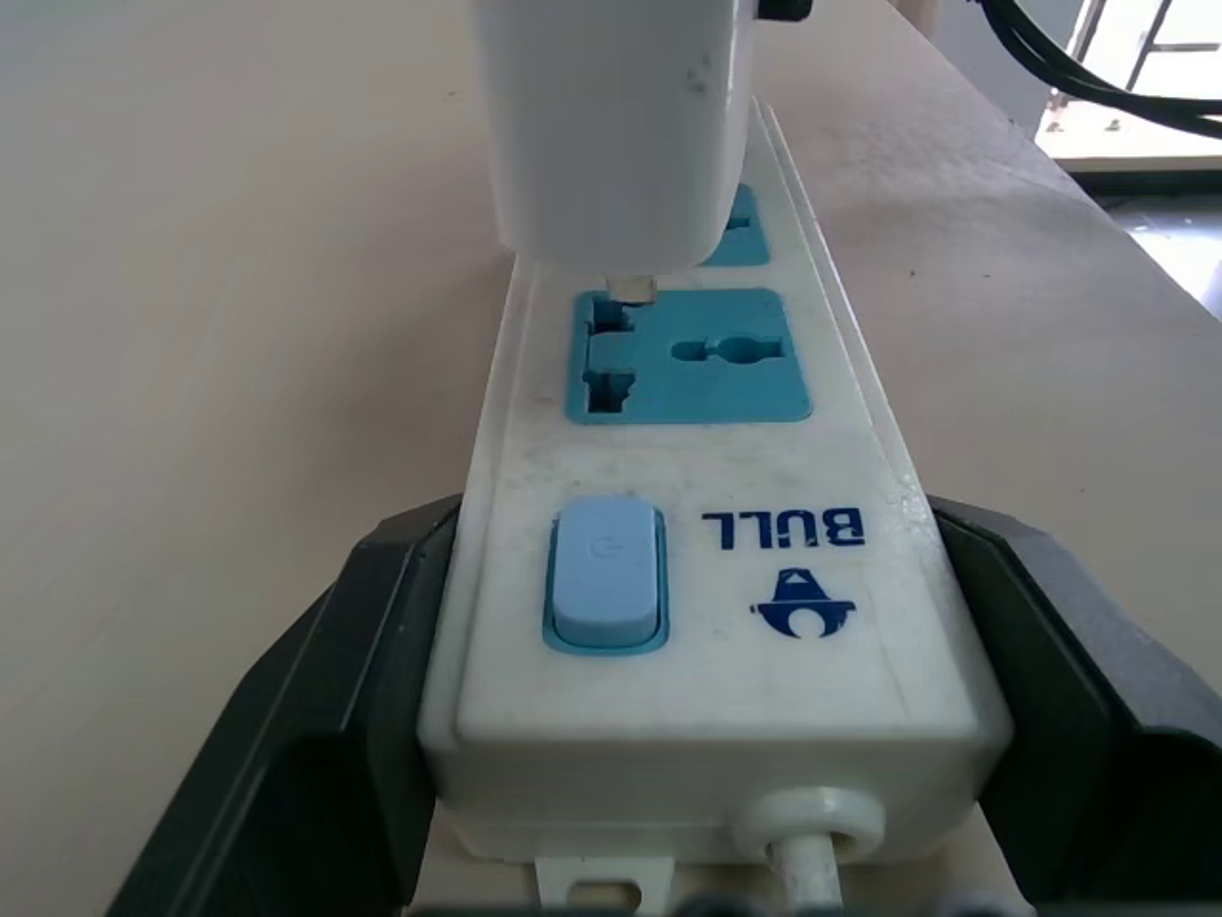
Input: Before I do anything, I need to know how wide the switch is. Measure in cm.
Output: 1.3
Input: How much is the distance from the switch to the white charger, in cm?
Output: 4.5
